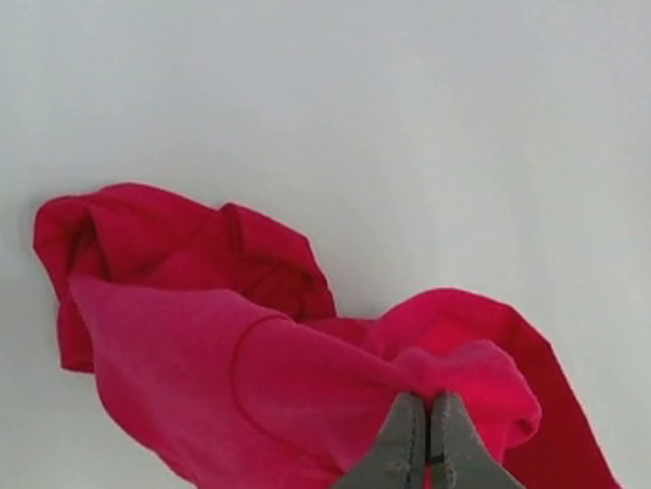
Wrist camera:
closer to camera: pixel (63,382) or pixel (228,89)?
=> Pixel (63,382)
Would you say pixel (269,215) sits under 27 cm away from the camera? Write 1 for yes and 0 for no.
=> 0
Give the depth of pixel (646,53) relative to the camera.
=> 70.4 cm
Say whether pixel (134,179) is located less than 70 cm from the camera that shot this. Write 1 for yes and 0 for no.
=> 1
